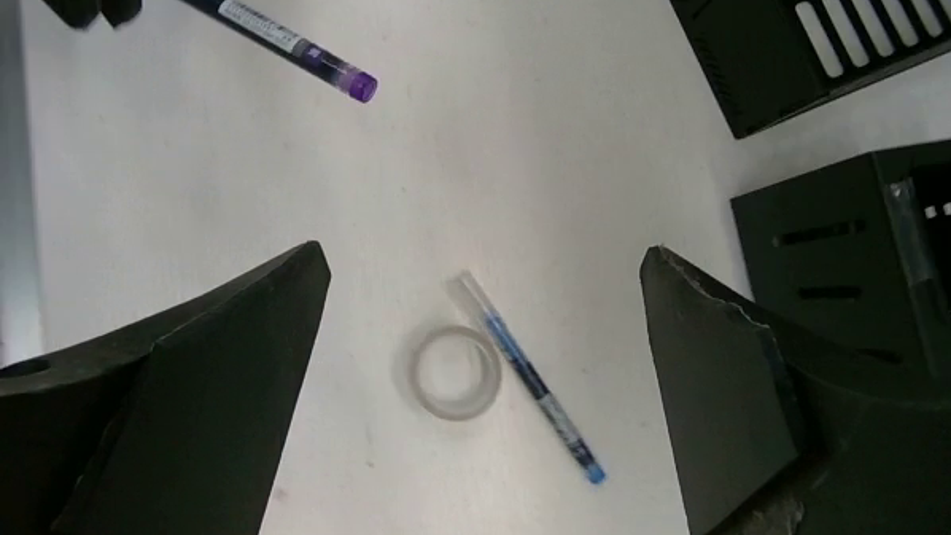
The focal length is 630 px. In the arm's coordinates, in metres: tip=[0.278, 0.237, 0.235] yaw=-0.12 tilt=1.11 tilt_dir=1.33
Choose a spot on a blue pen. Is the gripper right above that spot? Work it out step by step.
Blue pen: pixel (482, 309)
Spot straight below the gripper: (410, 298)
Error right in the picture ≈ 0.042 m
Error up in the picture ≈ -0.006 m
Picture right, in the arm's axes = (cos(yaw), sin(yaw)) = (cos(-0.12), sin(-0.12)) = (0.993, -0.120)
Picture up, in the arm's axes = (-sin(yaw), cos(yaw)) = (0.120, 0.993)
Move = error right · picture right + error up · picture up = 0.042 · (0.993, -0.120) + (-0.006) · (0.120, 0.993) = (0.041, -0.011) m
New position = tip + move = (0.278, 0.237) + (0.041, -0.011) = (0.319, 0.226) m
Distance to move = √(0.041² + (-0.011)²) = 0.042 m
Lined up (within 0.02 m)? 0.042 ≥ 0.02, so no
